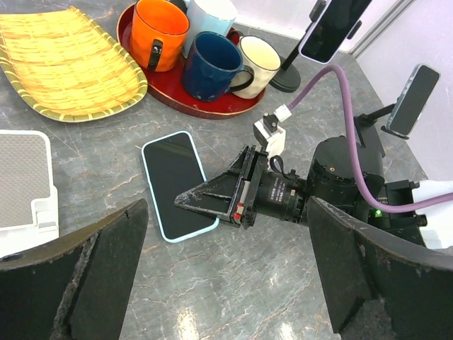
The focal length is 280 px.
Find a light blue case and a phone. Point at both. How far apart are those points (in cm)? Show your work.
Light blue case: pixel (214, 224), depth ≈ 38.9 cm
Phone: pixel (173, 169), depth ≈ 40.2 cm
Gap in the image plane ≈ 9.8 cm
Depth gap = 40.2 - 38.9 = 1.3 cm
Distance = √(gap in the image plane² + depth gap²) = √(9.8² + 1.3²) = 9.9 cm
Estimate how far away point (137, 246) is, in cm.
13.3
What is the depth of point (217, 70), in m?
0.435
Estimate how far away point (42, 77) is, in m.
0.380
